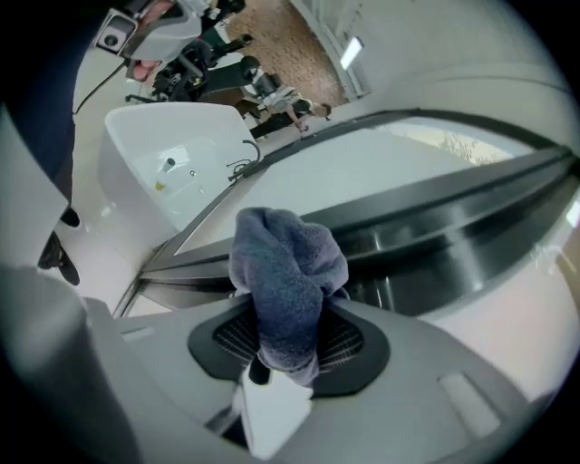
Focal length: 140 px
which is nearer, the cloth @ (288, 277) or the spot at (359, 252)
The cloth @ (288, 277).

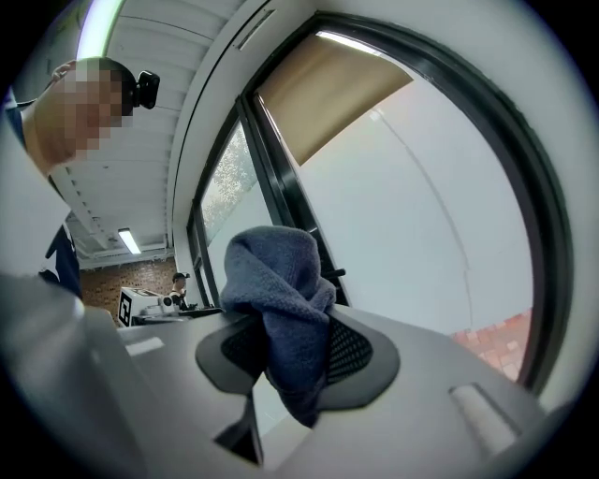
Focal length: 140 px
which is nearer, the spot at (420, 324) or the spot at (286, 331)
The spot at (286, 331).

